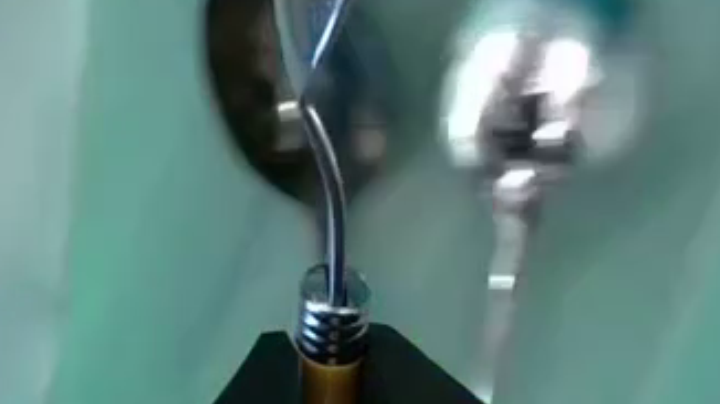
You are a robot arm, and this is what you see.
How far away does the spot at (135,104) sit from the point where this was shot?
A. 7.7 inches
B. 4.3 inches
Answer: A
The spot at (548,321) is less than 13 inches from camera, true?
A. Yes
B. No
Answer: A
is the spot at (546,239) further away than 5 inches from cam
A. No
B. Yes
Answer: B
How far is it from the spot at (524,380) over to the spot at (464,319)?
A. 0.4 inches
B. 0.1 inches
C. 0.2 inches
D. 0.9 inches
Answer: D
